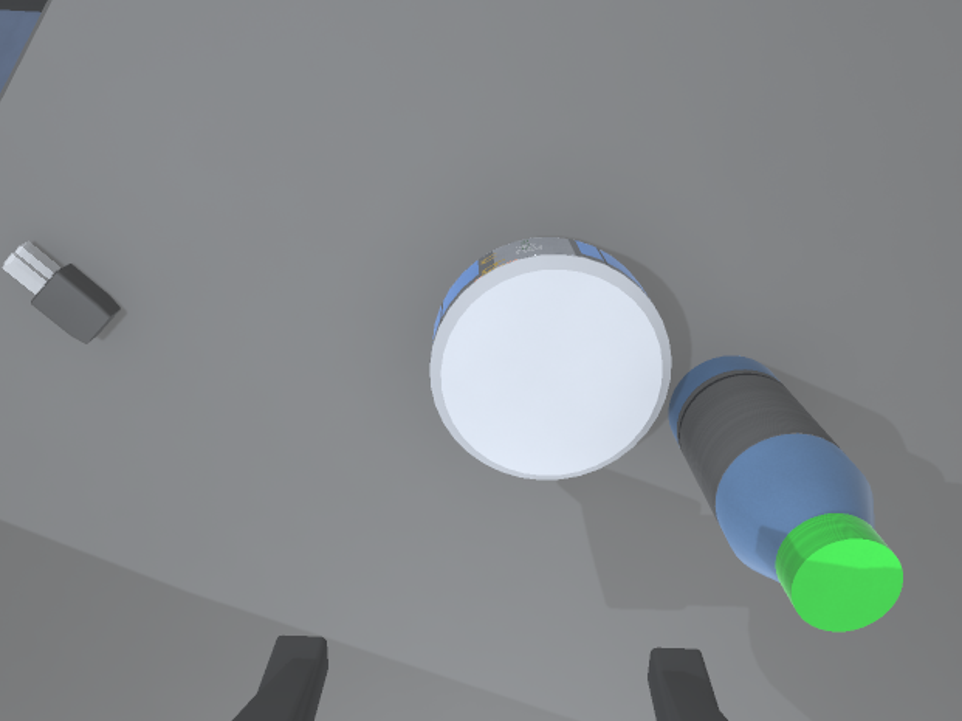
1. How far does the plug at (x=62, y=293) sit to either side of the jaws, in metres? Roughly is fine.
left by 0.16 m
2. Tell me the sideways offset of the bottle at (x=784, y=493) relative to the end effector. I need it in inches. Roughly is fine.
right by 3 in
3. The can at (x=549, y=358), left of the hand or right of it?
right
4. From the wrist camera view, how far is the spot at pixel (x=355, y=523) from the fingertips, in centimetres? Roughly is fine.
roughly 20 cm
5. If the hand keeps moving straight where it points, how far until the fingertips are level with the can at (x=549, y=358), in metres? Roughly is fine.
roughly 0.15 m
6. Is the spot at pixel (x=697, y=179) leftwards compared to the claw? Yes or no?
no
